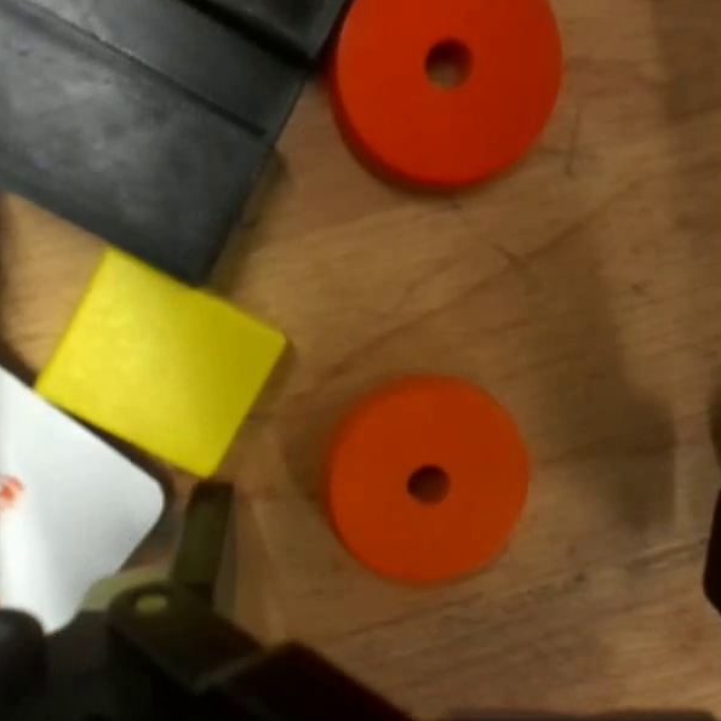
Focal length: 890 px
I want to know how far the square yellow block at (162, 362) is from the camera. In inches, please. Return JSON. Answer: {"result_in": 5.6}
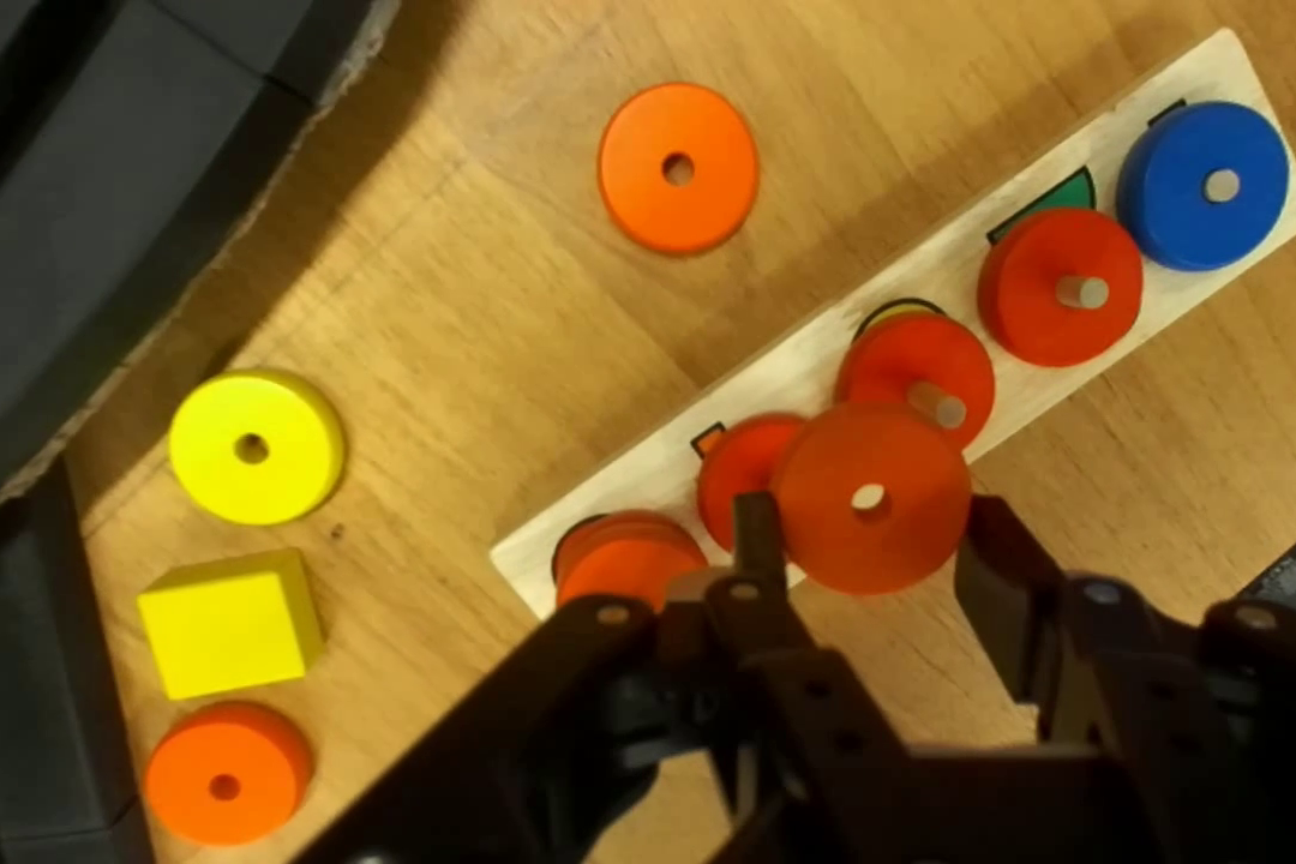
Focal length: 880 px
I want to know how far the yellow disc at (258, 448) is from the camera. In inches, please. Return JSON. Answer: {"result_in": 8.3}
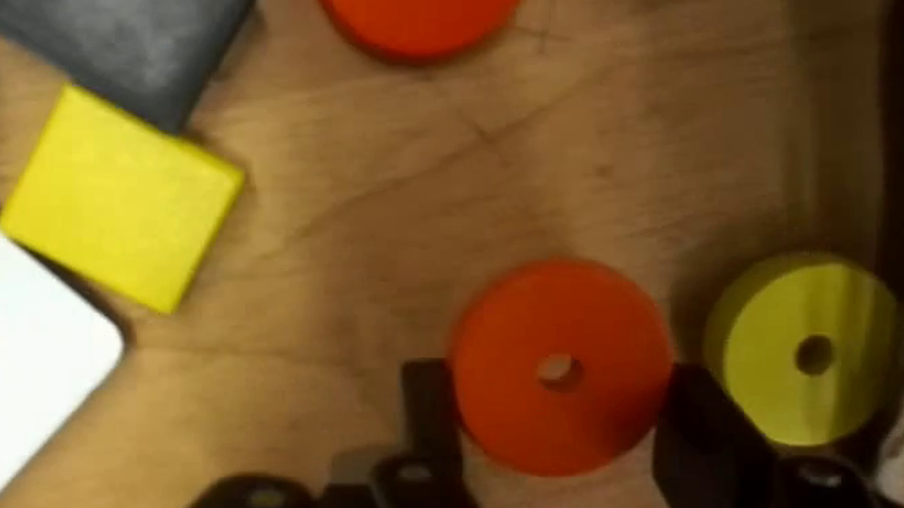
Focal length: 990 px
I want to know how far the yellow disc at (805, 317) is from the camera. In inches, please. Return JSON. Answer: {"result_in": 7.1}
